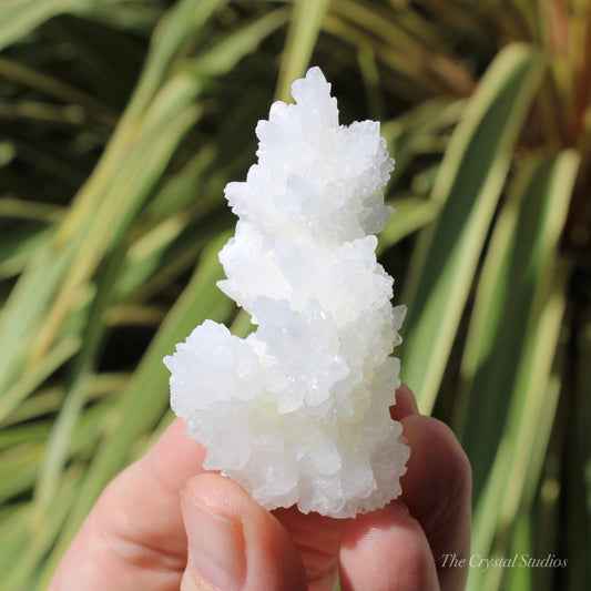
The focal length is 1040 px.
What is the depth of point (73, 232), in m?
0.30
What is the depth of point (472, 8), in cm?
37.9
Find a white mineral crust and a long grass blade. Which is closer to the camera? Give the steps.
White mineral crust: at (304, 321), depth ≈ 18.5 cm
Long grass blade: at (464, 214), depth ≈ 27.8 cm
Compare the depths: 18.5 < 27.8
Closer: white mineral crust
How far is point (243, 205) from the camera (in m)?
0.20
